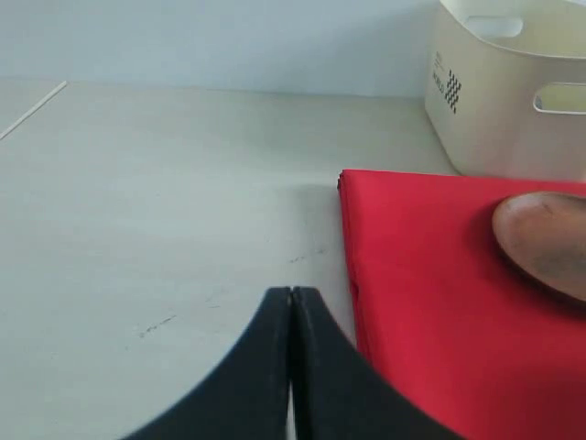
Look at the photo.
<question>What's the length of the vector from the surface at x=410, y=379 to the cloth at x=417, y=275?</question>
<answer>Approx. 9.3 cm</answer>
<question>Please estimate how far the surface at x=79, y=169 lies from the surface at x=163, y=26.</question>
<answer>Approx. 25.0 cm</answer>
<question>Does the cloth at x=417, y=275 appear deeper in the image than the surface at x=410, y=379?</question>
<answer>Yes</answer>
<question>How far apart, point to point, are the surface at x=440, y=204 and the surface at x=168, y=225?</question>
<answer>Approx. 25.4 cm</answer>
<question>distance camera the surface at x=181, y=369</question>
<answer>Approx. 29.8 cm</answer>
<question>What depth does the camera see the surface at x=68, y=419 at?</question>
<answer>Approx. 27.0 cm</answer>
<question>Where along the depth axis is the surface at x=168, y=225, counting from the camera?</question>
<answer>Approx. 41.5 cm</answer>
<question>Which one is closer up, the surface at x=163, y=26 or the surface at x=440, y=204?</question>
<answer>The surface at x=440, y=204</answer>
